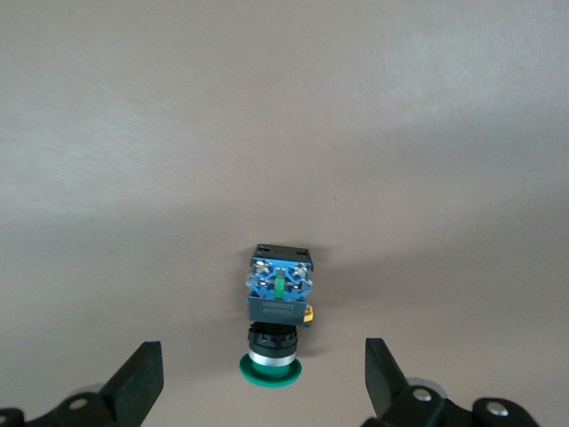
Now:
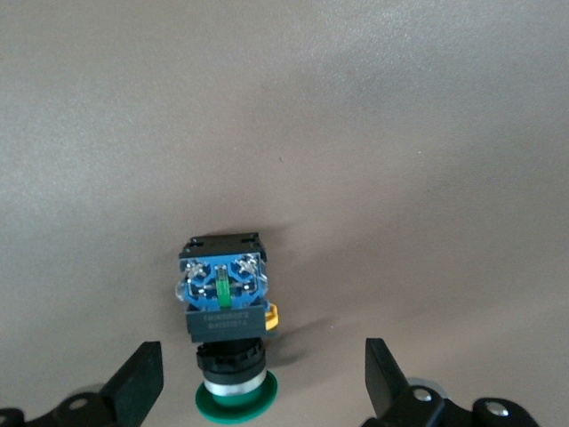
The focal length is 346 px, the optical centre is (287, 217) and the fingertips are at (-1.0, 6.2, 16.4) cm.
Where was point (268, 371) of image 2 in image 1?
[296, 358]
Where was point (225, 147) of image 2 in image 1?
[296, 183]
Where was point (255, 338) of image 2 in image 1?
[294, 326]
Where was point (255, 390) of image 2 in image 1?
[285, 367]
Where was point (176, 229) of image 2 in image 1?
[249, 235]
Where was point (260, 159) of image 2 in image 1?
[320, 196]
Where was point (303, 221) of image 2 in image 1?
[343, 247]
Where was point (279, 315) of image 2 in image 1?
[313, 313]
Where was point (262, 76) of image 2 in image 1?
[333, 137]
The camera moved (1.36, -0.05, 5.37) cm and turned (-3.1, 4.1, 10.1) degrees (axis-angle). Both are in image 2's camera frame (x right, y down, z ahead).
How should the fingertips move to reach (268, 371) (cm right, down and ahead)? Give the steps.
Same point in image 1: (296, 358)
Lens distortion: small
Without the rotation = (296, 358) rotated by (3.1, -4.1, -10.1) degrees = (294, 335)
Disparity in y = 335 − 371 = -36 px
Pixels from centre = 335 − 217 = 118 px
Depth = (focal length × move down − pixels from centre × move ahead) / disparity = (346 × (-0.05) − 118 × 5.37) / (-36) = (-17.3 − 633.66) / (-36) = -650.96 / (-36) = 18.1 cm
Right of the camera = (x − centre x) × depth / focal length = (268 − 287) × 18.1 / 346 = -1.0 cm
Down from the camera = (y − centre y) × depth / focal length = (371 − 217) × 18.1 / 346 = 8.1 cm
From the fingertips = (right, down, depth) − fingertips = (-1.0, 8.1, 18.1) − (-1.0, 6.2, 16.4) = (0.0, 1.9, 1.7) cm
Between the fingers? no
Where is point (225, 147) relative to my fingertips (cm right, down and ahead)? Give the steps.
Same point in image 1: (296, 183)
Lens distortion: small
Without the rotation = (296, 183) rotated by (3.1, -4.1, -10.1) degrees = (264, 165)
Disparity in x = 264 − 225 = 39 px
Pixels from centre = 264 − 287 = -23 px
Depth = (focal length × move right − pixels from centre × move ahead) / disparity = (346 × 1.36 − (-23) × 5.37) / 39 = (470.56 − (-123.51)) / 39 = 594.07 / 39 = 15.2 cm
Right of the camera = (x − centre x) × depth / focal length = (225 − 287) × 15.2 / 346 = -2.7 cm
Down from the camera = (y − centre y) × depth / focal length = (147 − 217) × 15.2 / 346 = -3.1 cm
From the fingertips = (right, down, depth) − fingertips = (-2.7, -3.1, 15.2) − (-1.0, 6.2, 16.4) = (-1.7, -9.3, -1.2) cm
Between the fingers? no
